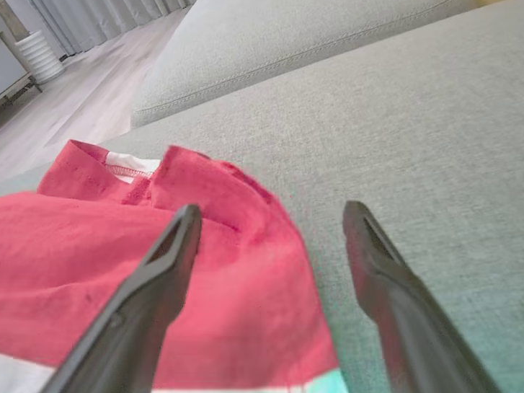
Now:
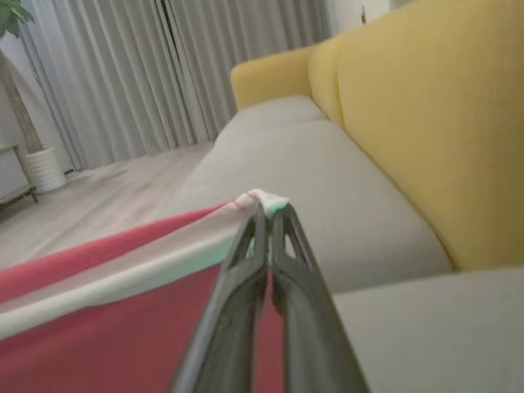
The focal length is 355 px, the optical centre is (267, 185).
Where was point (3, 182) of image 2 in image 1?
[1, 72]
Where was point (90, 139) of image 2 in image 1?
[75, 18]
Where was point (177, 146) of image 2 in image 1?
[169, 11]
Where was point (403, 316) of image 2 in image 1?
[443, 28]
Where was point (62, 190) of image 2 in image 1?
[62, 76]
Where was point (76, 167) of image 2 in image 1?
[68, 52]
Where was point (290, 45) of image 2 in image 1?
out of view
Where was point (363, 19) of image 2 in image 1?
out of view
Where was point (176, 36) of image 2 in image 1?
out of view
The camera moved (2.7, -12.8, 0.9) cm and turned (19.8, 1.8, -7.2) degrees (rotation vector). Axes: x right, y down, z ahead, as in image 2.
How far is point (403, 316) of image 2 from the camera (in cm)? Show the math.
Same point in image 1: (443, 28)
Lens distortion: small
With the camera's turn undone = (443, 28) rotated by (-19.8, -1.8, 7.2) degrees = (426, 181)
Shift in y = 181 - 316 = -135 px
Pixels from centre = 181 - 185 = -4 px
Depth = (focal length · move down - pixels from centre · move ahead) / shift = (355 · (-12.8) - (-4) · 0.9) / (-135) = (-4544 - (-3.6)) / (-135) = -4540.4 / (-135) = 33.6 cm
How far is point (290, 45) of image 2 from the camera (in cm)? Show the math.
Same point in image 1: out of view, so can't triangulate
Estimated depth ≈ 338.4 cm
